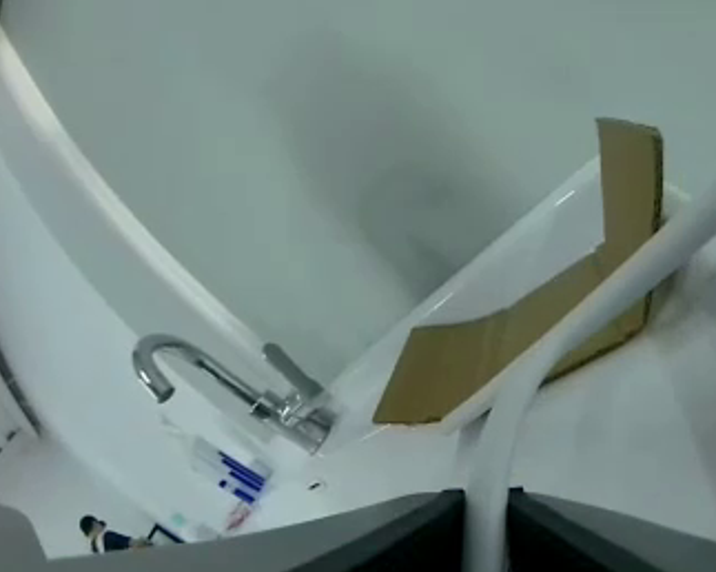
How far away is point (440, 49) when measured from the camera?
0.40 m

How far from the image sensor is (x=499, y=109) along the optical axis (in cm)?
40.2

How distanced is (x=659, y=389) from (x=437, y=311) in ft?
0.79

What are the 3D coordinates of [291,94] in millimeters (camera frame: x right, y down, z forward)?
(-118, -296, 519)

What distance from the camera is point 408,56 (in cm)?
42.3

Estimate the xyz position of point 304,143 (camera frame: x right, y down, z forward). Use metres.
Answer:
(-0.093, -0.227, 0.548)

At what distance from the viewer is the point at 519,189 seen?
438 mm

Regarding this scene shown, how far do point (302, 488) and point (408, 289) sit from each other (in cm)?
36.3

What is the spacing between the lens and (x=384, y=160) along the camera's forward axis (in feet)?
1.66

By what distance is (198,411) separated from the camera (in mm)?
673

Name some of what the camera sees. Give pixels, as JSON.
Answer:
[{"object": "squeegee", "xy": [663, 258]}]

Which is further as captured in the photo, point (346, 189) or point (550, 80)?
point (346, 189)

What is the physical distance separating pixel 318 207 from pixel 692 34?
0.62 metres

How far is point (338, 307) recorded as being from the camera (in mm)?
678

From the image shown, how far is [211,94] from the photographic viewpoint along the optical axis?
1.891 ft

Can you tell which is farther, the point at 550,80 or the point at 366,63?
the point at 366,63

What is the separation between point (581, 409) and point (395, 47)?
19.47 inches

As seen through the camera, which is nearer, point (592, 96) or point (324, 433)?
point (592, 96)
